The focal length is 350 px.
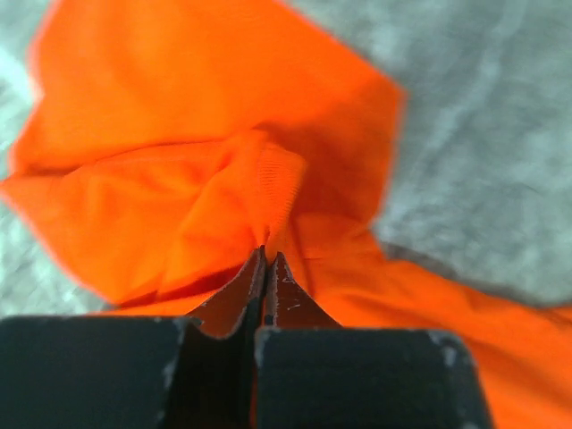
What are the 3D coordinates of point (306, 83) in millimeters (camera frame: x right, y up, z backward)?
(9, 58, -151)

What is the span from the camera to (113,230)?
179 mm

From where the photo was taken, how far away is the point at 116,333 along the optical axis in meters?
0.033

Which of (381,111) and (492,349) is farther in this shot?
(492,349)

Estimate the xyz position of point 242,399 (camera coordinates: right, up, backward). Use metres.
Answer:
(-0.008, -0.034, -0.065)

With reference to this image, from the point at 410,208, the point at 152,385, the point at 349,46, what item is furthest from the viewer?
the point at 410,208

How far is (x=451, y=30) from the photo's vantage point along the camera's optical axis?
139 mm

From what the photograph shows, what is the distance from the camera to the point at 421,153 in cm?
15.8

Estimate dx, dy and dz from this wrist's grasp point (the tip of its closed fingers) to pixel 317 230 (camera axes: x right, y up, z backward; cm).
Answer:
(2.2, 1.1, -1.9)

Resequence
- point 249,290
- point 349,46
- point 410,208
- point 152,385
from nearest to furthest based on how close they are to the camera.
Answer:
point 152,385 < point 249,290 < point 349,46 < point 410,208

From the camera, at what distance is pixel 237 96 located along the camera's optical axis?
0.156 m

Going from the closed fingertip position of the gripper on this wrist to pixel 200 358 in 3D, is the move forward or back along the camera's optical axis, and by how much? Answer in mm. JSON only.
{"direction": "back", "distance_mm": 107}

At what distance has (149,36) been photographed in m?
0.150

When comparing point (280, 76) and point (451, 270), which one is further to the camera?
point (451, 270)

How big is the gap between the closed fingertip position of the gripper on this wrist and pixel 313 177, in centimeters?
4.4

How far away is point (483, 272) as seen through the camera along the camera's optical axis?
177mm

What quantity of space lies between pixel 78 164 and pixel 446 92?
0.575ft

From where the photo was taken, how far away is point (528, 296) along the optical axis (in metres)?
0.180

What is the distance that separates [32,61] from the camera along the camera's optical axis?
15.8cm

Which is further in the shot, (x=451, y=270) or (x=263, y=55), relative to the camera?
(x=451, y=270)

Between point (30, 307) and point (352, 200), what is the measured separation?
206 mm

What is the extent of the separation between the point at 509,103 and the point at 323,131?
79 mm

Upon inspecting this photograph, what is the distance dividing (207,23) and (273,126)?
5.0 cm

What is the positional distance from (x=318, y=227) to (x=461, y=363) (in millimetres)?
138

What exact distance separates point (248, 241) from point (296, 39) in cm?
9.1

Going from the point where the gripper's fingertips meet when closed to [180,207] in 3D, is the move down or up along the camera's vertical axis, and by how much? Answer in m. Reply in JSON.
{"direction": "up", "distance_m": 0.022}

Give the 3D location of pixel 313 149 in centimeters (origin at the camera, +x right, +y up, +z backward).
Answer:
(1.3, 3.1, -16.0)
